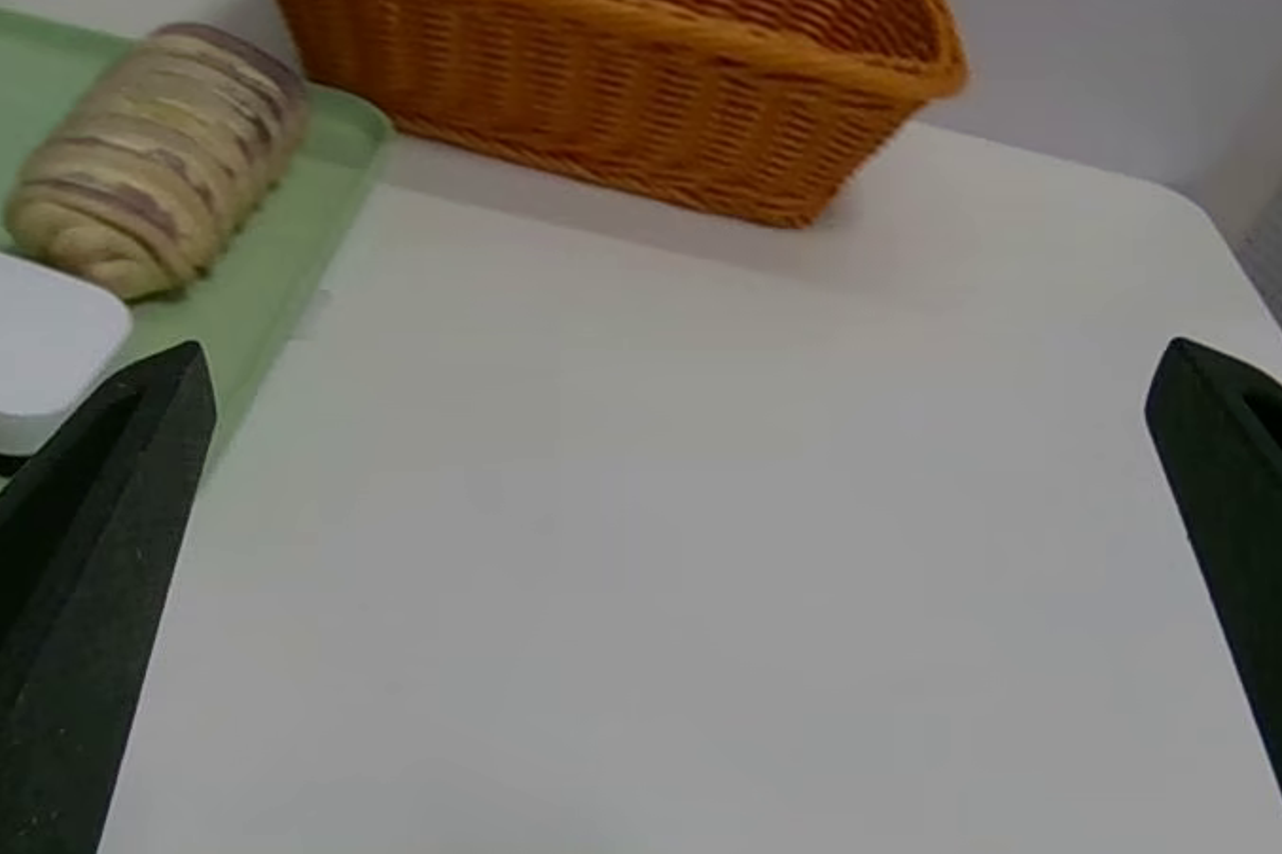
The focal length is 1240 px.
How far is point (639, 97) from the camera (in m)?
0.476
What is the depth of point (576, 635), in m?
0.318
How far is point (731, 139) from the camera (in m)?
0.484
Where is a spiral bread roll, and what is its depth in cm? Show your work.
Location: (152, 173)
Edge pixels: (80, 100), (240, 225)
Size in the image = sqrt((240 - 80)^2 + (225 - 100)^2) = 203 px
True size: about 6.4 cm
Depth = focal length * true size / size in the image = 1240 * 6.4 / 203 = 39.1 cm
